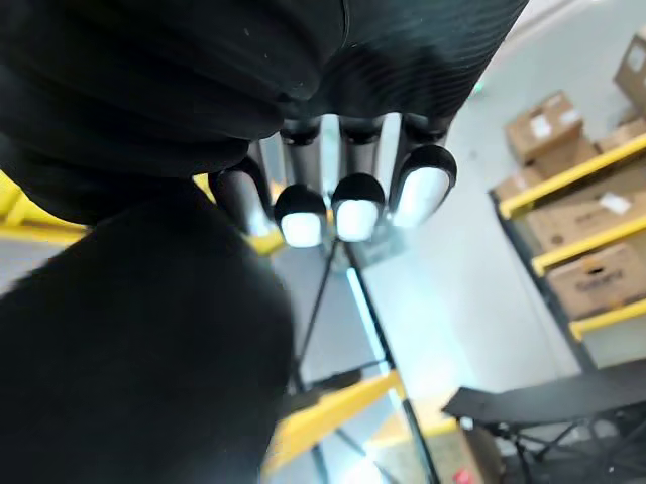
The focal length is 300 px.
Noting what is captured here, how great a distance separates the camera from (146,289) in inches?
2.98

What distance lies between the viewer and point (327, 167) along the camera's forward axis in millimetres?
114

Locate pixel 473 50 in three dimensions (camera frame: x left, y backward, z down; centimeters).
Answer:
(-3.7, -7.2, -4.8)

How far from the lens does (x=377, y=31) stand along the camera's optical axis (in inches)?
2.54

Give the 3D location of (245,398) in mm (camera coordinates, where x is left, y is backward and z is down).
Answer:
(18, -79, 38)

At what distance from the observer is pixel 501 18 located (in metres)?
0.066

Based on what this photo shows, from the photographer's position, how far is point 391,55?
0.070 meters

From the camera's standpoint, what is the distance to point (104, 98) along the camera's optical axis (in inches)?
1.91

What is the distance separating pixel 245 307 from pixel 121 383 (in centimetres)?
3.5

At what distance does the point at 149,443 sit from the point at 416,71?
10.5cm

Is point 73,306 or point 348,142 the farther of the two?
point 348,142

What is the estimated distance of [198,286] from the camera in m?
0.083

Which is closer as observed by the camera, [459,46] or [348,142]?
[459,46]

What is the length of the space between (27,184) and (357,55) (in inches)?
3.12

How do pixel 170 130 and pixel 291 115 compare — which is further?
pixel 291 115

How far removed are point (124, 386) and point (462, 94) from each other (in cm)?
11.2

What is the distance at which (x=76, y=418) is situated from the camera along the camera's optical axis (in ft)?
0.201

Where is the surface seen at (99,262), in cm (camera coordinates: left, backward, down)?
(5.4, -7.5, 0.2)

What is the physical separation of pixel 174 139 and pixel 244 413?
67 mm

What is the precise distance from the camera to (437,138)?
10.1cm

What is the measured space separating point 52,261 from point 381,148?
104 millimetres
